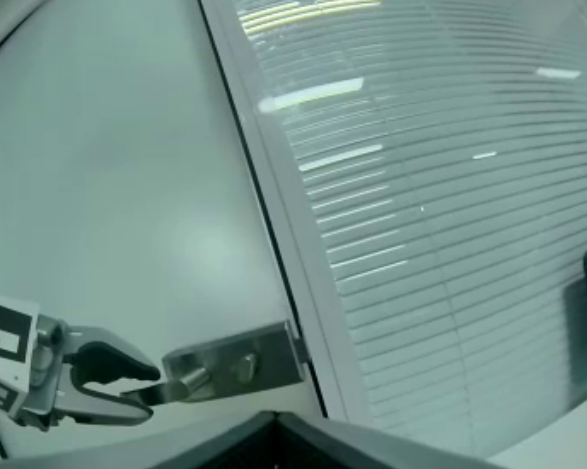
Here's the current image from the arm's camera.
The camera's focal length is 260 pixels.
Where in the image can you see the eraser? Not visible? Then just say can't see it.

can't see it

How far is pixel column 251, row 307 from pixel column 188, row 193, in m? Roughly is fine.

0.19 m

The handle plate — depth, in m? Roughly is fine. Not visible? Then just say can't see it.

0.25 m

